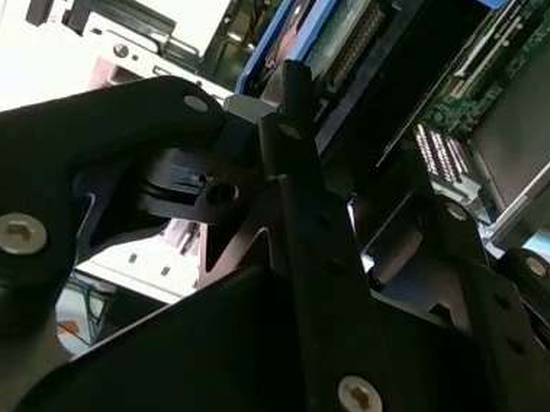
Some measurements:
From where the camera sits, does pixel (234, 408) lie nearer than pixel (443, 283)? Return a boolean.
true
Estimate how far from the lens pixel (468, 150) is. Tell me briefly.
20.2 inches.
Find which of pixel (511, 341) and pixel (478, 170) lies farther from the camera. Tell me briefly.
Pixel (478, 170) is deeper.
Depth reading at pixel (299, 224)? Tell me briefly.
About 3.5 inches from the camera.
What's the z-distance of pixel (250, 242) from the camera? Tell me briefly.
The camera is 4.0 inches from pixel (250, 242).
